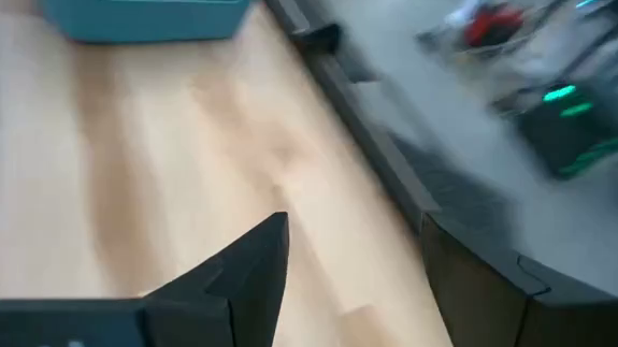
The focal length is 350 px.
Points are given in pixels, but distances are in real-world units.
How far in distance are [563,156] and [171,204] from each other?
2530 mm

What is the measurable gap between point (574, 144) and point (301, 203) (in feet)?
8.089

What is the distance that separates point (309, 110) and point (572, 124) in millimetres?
2435

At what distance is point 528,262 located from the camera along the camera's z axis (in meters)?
0.070

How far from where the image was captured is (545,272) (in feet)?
0.215

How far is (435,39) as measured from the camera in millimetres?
2769

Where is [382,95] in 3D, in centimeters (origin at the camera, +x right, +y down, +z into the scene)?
(42.1, -45.2, 197.7)

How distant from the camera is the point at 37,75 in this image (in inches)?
10.57

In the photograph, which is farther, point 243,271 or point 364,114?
point 364,114

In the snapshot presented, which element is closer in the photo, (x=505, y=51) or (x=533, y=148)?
(x=533, y=148)

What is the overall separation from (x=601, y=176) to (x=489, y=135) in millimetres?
998

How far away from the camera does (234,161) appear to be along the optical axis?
28.2 cm

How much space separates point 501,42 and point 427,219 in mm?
3503

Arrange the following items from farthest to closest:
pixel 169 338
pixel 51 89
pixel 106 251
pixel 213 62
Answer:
pixel 213 62 > pixel 51 89 > pixel 106 251 > pixel 169 338

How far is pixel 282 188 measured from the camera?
27.8 cm

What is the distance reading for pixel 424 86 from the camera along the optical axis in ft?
7.320

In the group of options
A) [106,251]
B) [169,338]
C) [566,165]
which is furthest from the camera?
[566,165]

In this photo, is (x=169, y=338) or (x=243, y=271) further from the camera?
(x=243, y=271)

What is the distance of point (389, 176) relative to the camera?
12.55 inches

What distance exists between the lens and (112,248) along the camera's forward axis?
0.207 metres

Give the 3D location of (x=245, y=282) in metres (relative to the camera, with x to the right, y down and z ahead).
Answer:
(-0.012, 0.020, 0.066)

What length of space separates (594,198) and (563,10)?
1.666 meters

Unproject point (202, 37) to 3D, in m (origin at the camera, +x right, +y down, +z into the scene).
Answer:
(-0.111, -0.142, 0.363)
